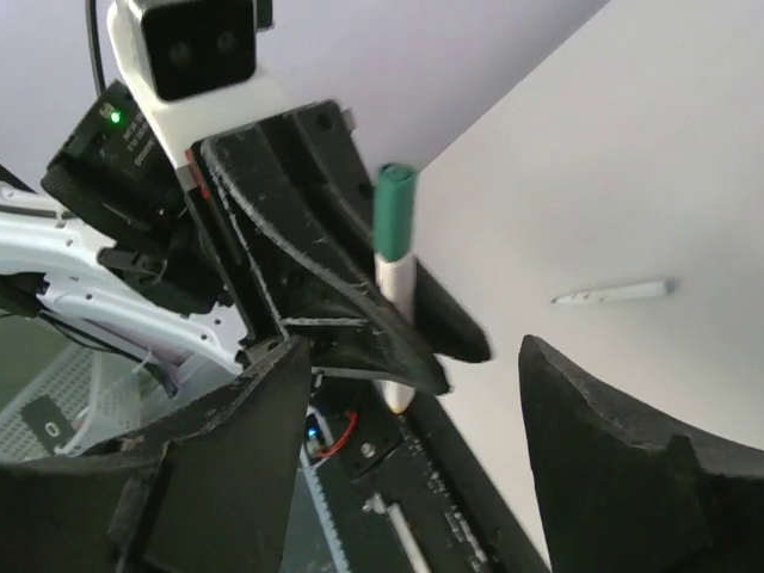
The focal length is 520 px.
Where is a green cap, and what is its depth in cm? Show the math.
Pixel: (396, 176)
Opposite edges: (373, 210), (413, 214)
Size in the image = √((413 - 373)² + (214 - 210)²) = 40 px
True size ≈ 1.2 cm
Distance = focal length · true size / size in the image = 520 · 1.2 / 40 = 15.6 cm
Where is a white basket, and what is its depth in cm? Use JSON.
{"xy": [73, 387], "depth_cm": 78.5}
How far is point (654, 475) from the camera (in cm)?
6.2
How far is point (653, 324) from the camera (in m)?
0.446
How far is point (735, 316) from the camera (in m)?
0.411
